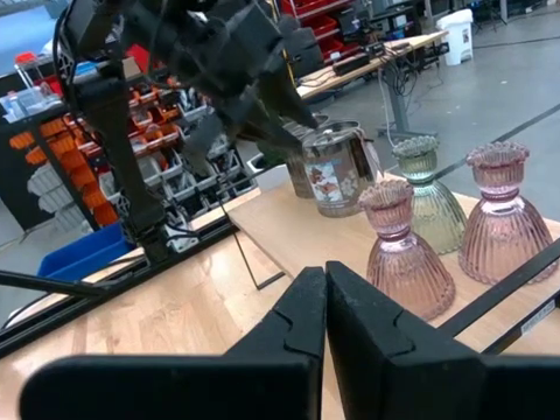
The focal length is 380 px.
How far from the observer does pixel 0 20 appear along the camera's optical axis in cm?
406.2

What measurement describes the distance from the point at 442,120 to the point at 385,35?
4.593 feet

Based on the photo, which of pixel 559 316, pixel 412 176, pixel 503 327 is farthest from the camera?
pixel 559 316

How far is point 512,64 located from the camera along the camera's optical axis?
3913 millimetres

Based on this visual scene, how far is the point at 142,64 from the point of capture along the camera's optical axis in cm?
217.4

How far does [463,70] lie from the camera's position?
4.351 meters

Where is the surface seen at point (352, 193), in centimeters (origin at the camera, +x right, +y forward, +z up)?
(8.3, 42.8, 1.9)

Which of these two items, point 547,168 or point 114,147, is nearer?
point 114,147

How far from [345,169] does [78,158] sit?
2.563 m

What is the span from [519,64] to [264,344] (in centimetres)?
476.2

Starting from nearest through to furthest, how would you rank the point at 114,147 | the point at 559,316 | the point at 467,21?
the point at 559,316
the point at 114,147
the point at 467,21

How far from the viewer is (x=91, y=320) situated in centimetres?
72.3

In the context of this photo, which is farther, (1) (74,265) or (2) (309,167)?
(1) (74,265)

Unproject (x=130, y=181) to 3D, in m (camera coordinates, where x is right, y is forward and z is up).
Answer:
(-0.270, 0.688, 0.051)

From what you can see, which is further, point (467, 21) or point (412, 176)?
point (467, 21)

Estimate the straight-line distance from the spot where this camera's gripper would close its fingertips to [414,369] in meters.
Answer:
0.061

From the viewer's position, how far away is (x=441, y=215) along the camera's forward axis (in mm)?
332

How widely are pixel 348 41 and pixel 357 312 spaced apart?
406.3cm

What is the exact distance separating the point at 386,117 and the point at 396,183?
3.447 meters

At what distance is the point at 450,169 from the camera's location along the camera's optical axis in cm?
236.8

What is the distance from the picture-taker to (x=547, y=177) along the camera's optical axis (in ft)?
6.729

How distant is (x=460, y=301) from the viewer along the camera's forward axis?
273 millimetres

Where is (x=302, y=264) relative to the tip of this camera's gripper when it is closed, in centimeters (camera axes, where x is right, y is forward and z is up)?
(1.1, 27.8, -3.6)

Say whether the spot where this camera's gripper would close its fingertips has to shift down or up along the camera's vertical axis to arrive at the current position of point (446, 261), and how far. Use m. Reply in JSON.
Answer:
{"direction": "down", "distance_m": 0.025}

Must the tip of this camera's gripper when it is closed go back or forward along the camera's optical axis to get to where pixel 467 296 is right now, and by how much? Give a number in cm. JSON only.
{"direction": "forward", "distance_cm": 16.5}

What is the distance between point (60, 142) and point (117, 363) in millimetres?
2858

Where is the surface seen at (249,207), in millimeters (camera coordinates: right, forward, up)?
(-45, 564, 4)
